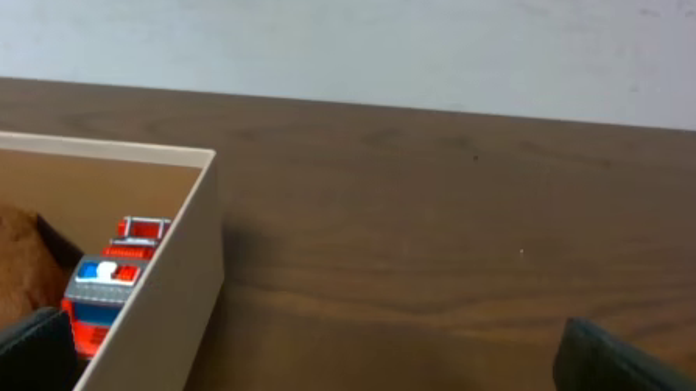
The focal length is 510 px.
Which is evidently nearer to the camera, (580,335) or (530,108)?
(580,335)

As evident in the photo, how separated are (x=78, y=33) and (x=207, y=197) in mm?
450

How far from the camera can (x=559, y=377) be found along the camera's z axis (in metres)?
0.100

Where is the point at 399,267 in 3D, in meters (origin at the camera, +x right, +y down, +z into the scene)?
(0.036, 0.051, 0.370)

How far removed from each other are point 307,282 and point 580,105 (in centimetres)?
42.6

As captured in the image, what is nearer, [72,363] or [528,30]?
[72,363]

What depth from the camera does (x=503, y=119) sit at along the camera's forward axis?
605 millimetres

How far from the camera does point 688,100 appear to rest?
0.596 meters

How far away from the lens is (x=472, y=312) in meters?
0.341

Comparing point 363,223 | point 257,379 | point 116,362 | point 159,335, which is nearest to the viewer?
point 116,362

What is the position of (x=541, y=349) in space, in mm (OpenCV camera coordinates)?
(116, 93, 320)

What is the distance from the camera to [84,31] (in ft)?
1.928

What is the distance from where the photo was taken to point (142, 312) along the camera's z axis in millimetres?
196

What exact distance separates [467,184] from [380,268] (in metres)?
0.152

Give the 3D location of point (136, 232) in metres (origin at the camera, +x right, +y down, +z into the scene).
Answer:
(-0.121, 0.021, 0.281)

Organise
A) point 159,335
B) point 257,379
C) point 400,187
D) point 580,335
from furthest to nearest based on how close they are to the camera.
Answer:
1. point 400,187
2. point 257,379
3. point 159,335
4. point 580,335

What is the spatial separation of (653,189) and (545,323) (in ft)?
0.782

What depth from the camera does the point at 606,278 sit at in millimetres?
382

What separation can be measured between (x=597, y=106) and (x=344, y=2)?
1.040 feet

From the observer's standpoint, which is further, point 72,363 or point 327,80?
point 327,80

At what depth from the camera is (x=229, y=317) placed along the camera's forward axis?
317mm

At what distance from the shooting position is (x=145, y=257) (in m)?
0.260
